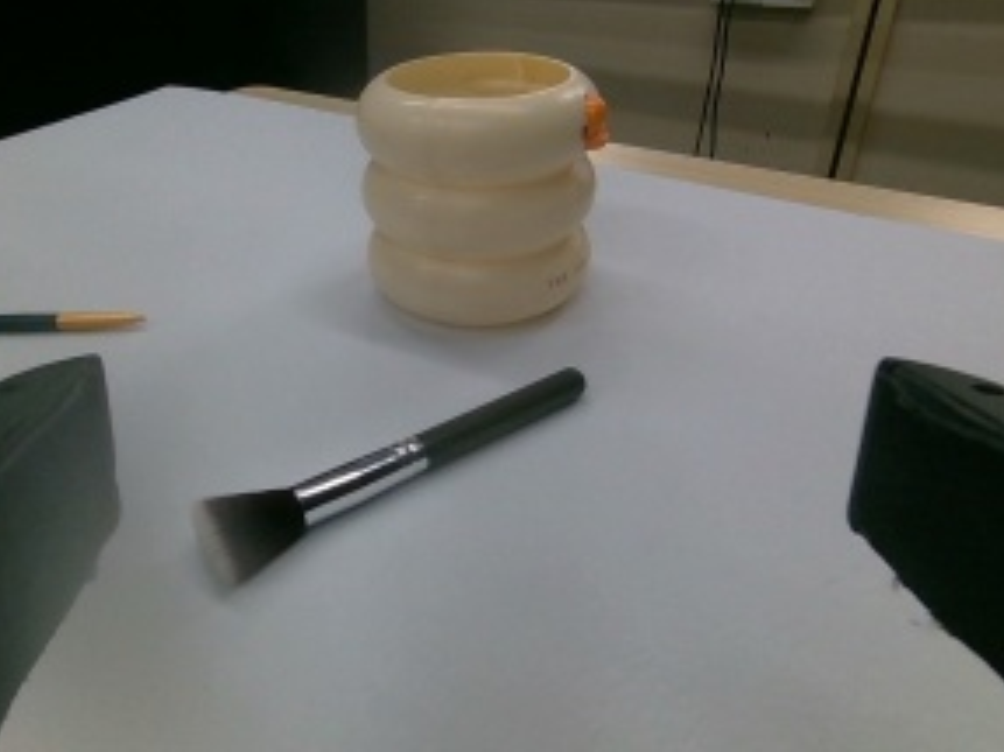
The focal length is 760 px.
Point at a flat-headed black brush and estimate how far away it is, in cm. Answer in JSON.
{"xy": [250, 522], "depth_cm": 22.1}
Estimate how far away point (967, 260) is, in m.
0.365
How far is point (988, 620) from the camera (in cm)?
6.8
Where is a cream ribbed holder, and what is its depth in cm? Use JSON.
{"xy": [481, 124], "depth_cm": 28.1}
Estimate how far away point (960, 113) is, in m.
1.284
